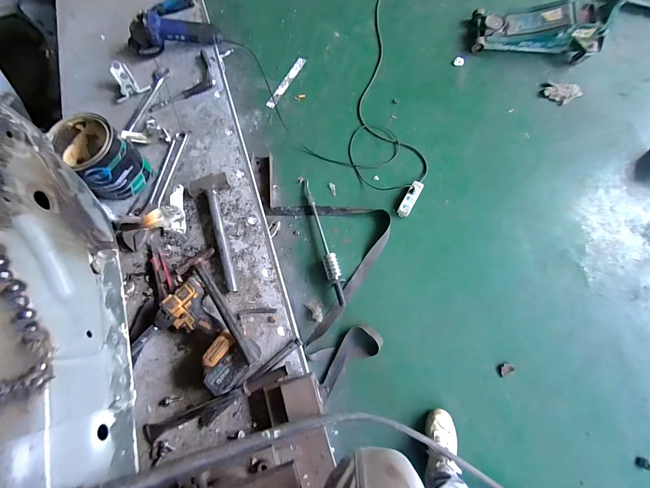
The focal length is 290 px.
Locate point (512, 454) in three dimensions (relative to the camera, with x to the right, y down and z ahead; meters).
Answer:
(0.666, 0.749, 1.036)

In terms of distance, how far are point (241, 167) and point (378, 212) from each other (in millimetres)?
679

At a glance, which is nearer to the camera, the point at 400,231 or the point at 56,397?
the point at 56,397

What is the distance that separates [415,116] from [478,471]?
5.025ft

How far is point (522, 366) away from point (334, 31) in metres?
2.00

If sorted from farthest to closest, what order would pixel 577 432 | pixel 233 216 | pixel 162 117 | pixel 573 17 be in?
pixel 573 17 → pixel 577 432 → pixel 162 117 → pixel 233 216

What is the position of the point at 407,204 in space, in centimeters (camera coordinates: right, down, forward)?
(37.5, -17.9, 132.9)

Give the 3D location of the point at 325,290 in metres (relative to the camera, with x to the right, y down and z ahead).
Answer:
(0.002, 0.195, 1.228)

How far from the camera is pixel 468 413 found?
1.07 m

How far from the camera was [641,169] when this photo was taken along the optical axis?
153.9cm

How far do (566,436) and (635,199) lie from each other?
3.948 ft

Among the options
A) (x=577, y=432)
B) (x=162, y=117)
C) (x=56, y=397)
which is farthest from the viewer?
(x=577, y=432)

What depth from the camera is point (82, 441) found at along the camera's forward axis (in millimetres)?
262

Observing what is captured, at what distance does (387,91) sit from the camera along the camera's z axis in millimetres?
1582

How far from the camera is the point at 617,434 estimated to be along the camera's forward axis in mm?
1041

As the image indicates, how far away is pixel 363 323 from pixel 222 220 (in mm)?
701

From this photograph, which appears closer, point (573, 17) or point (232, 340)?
point (232, 340)

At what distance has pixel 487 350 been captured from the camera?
1138mm

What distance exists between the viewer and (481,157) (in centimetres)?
137.2

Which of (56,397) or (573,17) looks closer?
(56,397)

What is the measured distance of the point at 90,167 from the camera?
0.67 meters

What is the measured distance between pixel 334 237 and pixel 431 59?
48.83 inches

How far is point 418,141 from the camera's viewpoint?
145.4cm
